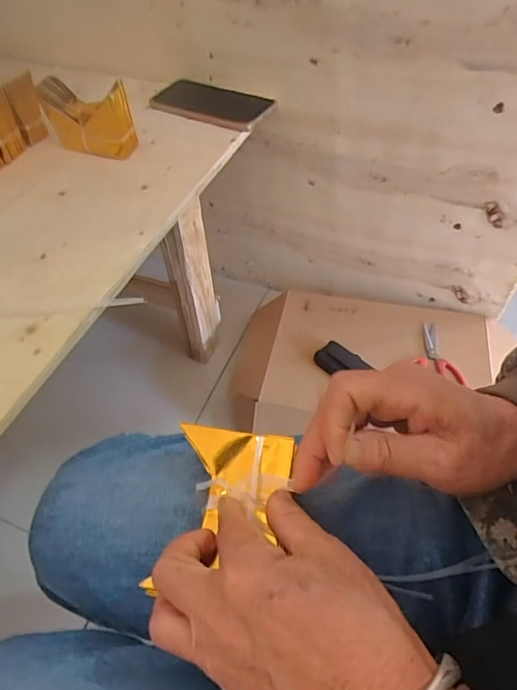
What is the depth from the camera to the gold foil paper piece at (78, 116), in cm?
54.0
